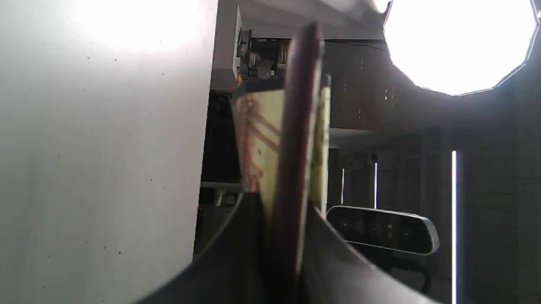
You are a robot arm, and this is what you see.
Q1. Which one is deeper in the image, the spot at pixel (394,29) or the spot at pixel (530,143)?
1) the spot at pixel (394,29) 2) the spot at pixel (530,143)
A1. 2) the spot at pixel (530,143)

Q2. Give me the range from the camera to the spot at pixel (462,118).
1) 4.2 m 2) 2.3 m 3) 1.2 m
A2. 1) 4.2 m

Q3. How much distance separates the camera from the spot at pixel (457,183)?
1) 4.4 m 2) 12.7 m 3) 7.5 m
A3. 1) 4.4 m

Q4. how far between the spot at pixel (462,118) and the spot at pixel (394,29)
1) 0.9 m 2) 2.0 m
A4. 2) 2.0 m

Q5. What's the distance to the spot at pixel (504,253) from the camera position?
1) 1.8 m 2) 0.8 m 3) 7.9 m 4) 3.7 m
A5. 4) 3.7 m

